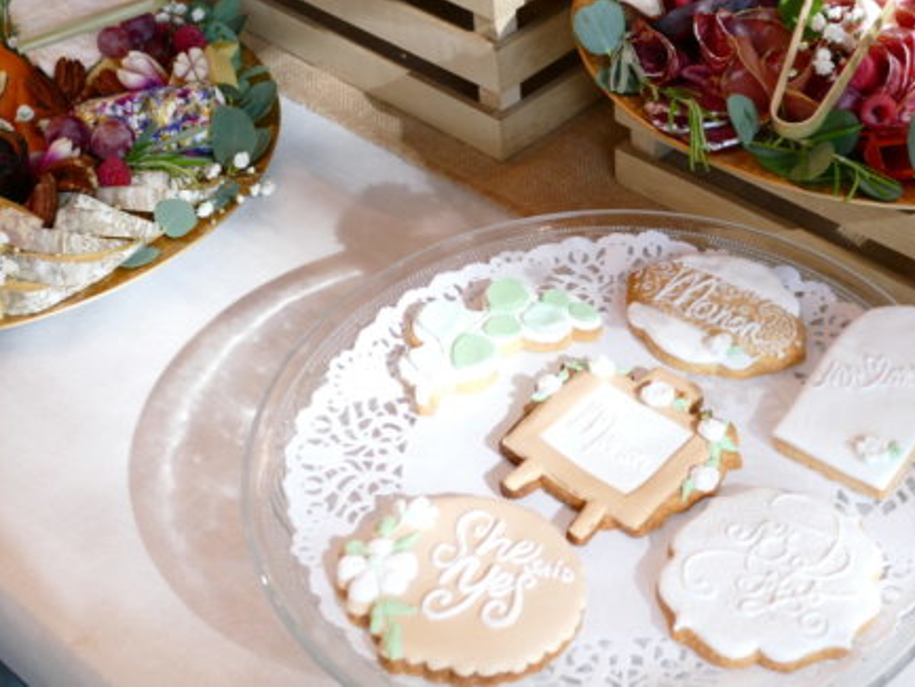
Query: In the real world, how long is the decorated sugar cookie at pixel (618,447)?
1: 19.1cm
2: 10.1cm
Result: 2
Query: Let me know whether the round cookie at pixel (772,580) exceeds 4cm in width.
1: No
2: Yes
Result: 2
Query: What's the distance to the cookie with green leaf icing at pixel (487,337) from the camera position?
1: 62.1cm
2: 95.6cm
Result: 2
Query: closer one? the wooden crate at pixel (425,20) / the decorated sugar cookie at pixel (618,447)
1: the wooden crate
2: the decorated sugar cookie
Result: 2
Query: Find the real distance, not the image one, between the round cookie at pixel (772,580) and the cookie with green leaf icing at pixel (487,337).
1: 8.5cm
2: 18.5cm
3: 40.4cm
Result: 2
